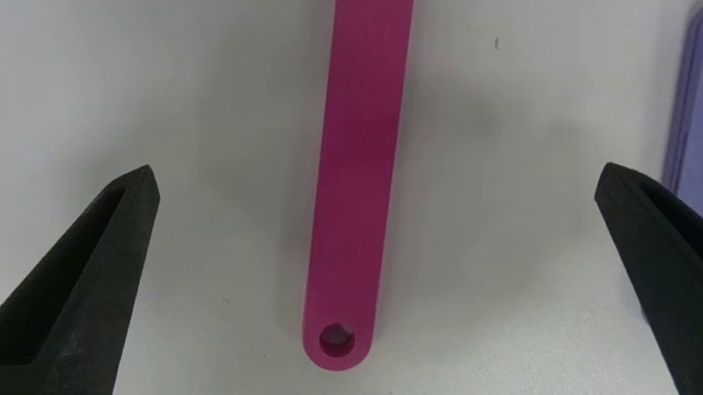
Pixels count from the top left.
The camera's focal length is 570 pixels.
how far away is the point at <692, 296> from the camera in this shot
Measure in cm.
8.8 centimetres
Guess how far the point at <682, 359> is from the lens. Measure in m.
0.092 metres
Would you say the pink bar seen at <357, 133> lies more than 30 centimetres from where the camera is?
No
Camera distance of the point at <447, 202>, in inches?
5.8 inches
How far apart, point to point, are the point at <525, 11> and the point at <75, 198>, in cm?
12.2 centimetres
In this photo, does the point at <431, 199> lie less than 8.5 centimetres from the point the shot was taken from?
No
